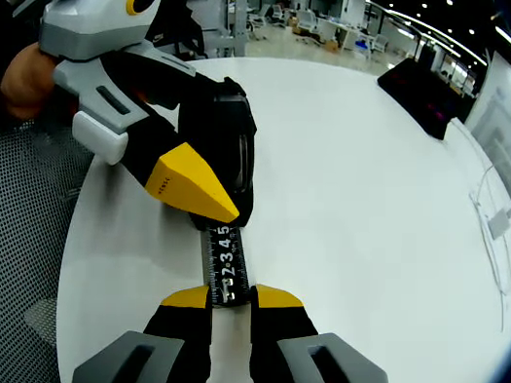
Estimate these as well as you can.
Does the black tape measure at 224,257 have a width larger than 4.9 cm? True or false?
False.
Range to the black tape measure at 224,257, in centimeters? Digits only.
13.1
